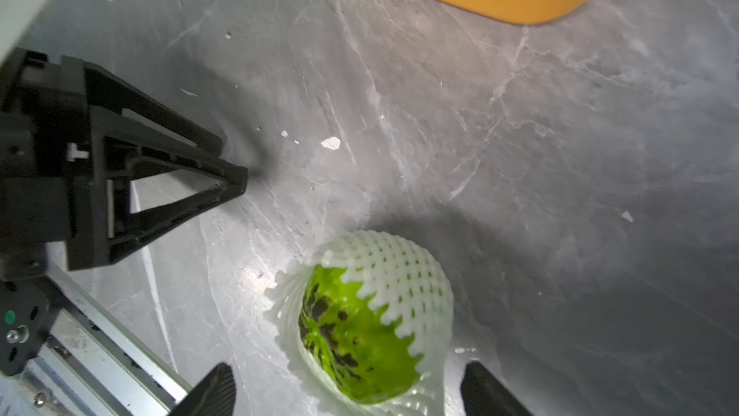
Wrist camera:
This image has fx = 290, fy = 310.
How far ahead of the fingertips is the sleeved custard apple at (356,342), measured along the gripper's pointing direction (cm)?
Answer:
1.8 cm
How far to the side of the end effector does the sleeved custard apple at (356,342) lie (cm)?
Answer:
0.6 cm right
